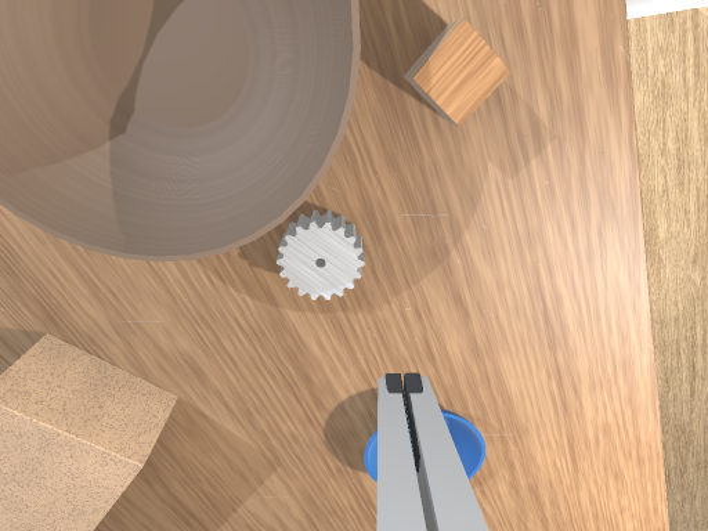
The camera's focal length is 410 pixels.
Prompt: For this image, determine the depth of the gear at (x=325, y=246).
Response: 24.2 cm

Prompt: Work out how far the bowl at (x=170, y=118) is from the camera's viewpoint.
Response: 22.5 cm

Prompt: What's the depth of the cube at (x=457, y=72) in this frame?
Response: 19.1 cm

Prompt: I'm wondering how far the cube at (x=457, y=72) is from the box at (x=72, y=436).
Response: 30.3 cm

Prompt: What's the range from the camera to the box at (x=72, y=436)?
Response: 25.1 cm

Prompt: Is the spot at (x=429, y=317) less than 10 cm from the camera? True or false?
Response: false

